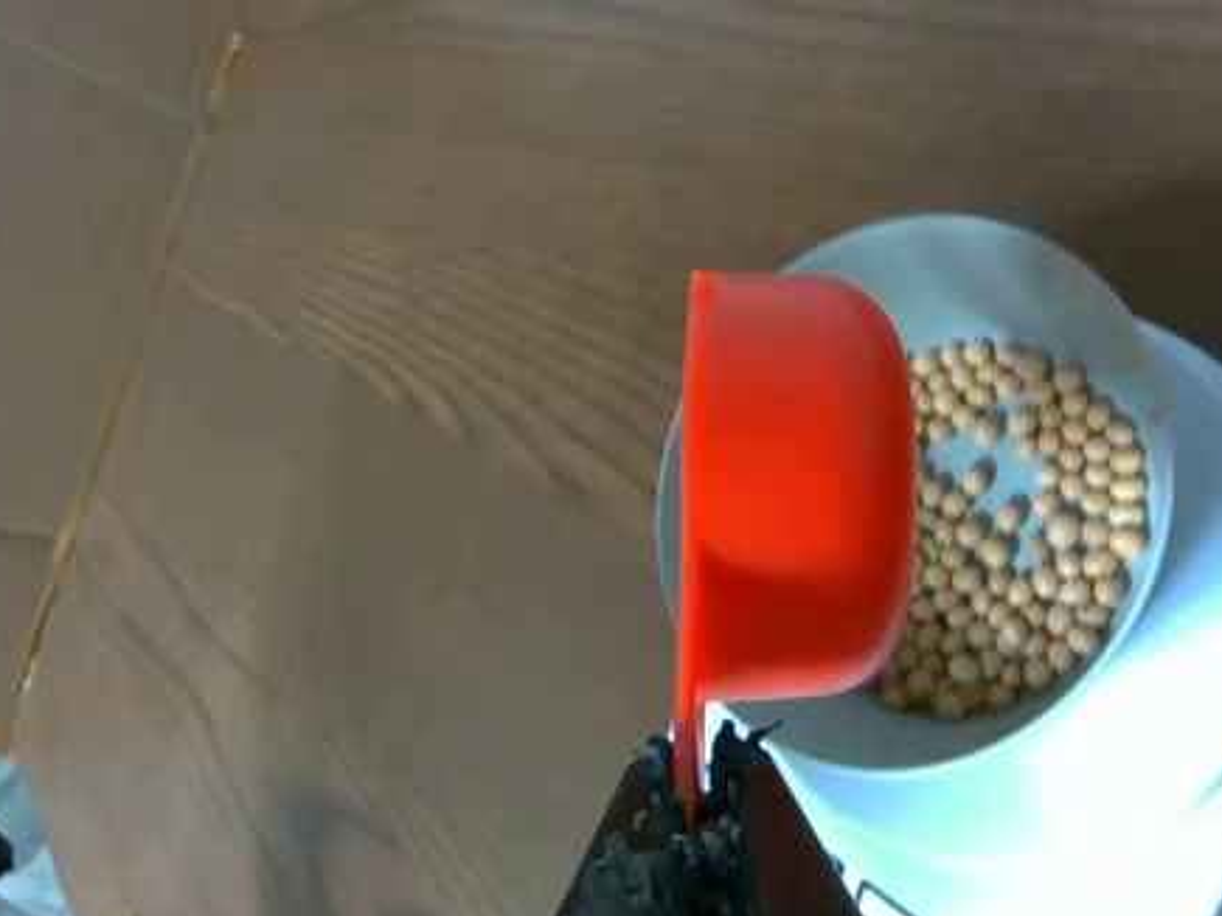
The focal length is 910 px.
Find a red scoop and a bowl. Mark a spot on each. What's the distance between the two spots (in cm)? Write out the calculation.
Red scoop: at (799, 406), depth: about 10.3 cm
Bowl: at (967, 279), depth: about 20.7 cm
Offset in the image plane: about 6.6 cm
Depth offset = 20.7 - 10.3 = 10.4 cm
Total distance = sqrt(offset in the image plane^2 + depth offset^2) = sqrt(6.6^2 + 10.4^2) = 12.3 cm
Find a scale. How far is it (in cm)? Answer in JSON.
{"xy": [1040, 908], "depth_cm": 21.4}
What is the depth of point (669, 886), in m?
0.071
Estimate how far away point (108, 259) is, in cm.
76.3
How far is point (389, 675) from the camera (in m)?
0.448
